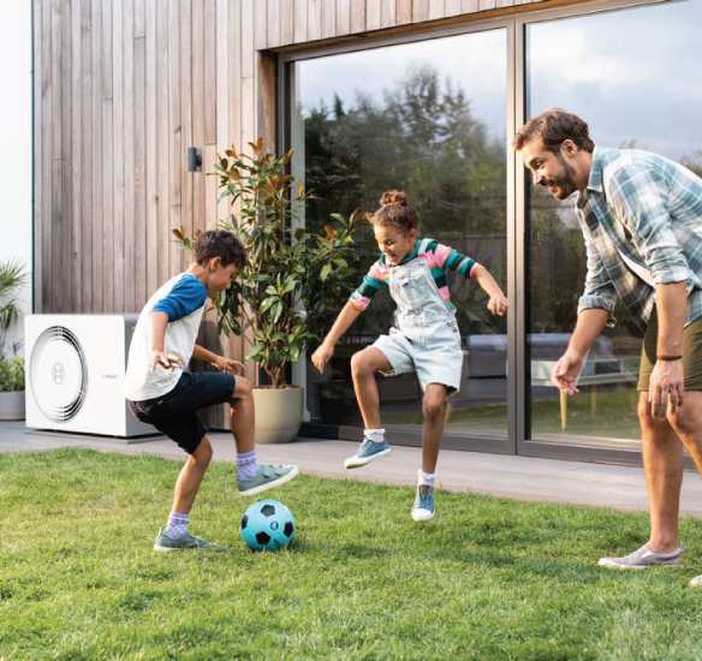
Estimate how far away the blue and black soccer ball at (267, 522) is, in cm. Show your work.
Opposite edges: (240, 525), (295, 525)
Physical span ≈ 20.9 cm
Apparent span = 295 − 240 = 55 px
Focal length ≈ 1050 px
Depth = focal length × physical span ÷ apparent span = 1050 × 20.9 ÷ 55 = 399.0 cm
